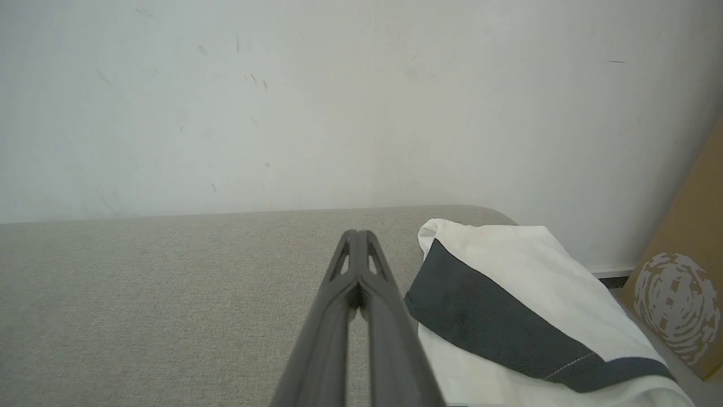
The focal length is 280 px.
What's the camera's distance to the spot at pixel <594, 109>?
Maybe 0.536m.
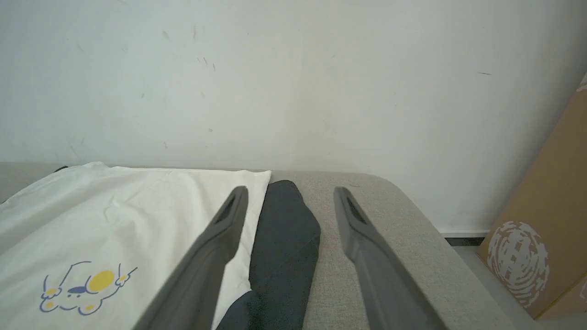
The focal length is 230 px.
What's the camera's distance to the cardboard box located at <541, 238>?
Maybe 0.562m.
